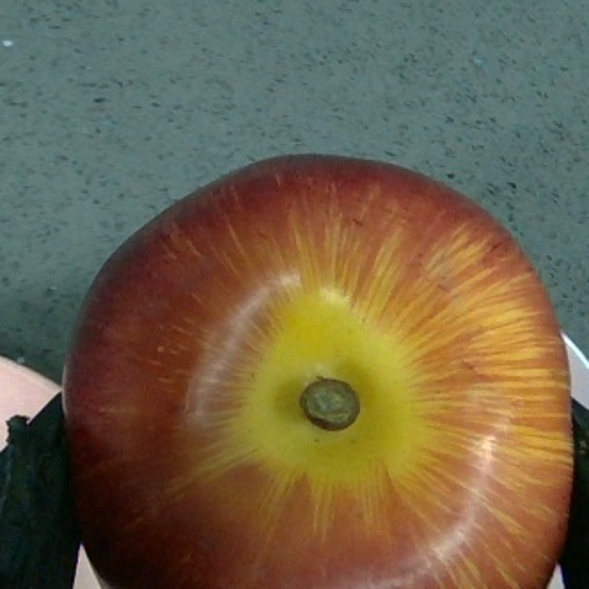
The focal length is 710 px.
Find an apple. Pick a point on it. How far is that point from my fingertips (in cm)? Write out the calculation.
Where the fingertips would meet: at (312, 419), depth ≈ 10.2 cm
Apple: at (318, 405), depth ≈ 8.0 cm
Forward = object depth - fingertip depth = 8.0 - 10.2 = -2.2 cm
Right of the fingertips ≈ -0.1 cm
Down from the fingertips ≈ -0.5 cm
Distance = sqrt(forward^2 + right^2 + down^2) = sqrt((-2.2)^2 + (-0.1)^2 + (-0.5)^2) = 2.3 cm
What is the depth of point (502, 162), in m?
0.279
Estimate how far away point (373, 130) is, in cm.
28.0
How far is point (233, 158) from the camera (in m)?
0.268
